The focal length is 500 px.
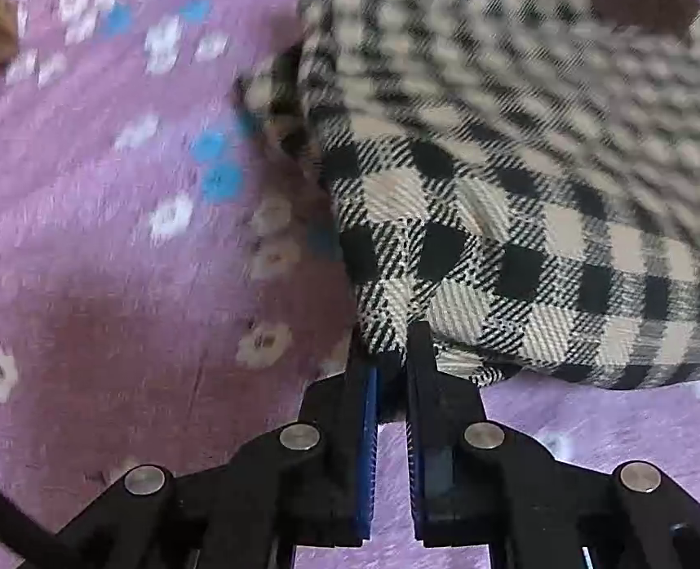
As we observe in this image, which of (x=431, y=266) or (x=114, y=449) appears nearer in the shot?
(x=431, y=266)

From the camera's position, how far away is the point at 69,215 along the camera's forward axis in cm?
21.6

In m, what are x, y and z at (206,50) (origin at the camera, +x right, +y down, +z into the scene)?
(-0.089, -0.137, 0.270)

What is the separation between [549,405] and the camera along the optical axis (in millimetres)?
198

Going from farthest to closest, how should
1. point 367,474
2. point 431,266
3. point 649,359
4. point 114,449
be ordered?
point 114,449
point 649,359
point 431,266
point 367,474

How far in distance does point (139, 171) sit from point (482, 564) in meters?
0.23

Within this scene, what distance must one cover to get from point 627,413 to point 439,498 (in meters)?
0.17

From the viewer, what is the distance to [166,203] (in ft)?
0.73

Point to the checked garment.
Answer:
[598, 182]

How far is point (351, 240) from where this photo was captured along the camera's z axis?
0.13m

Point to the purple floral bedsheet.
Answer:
(67,249)

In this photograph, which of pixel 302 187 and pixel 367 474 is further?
pixel 302 187

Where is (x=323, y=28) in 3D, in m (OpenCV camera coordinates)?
(-0.015, -0.123, 0.223)

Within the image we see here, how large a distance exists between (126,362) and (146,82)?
0.527 ft

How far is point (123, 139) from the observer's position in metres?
0.24

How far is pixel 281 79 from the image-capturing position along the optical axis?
22.9 centimetres

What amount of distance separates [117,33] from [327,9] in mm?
149

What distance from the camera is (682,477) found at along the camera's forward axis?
0.18 meters

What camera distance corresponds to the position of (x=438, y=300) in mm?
129
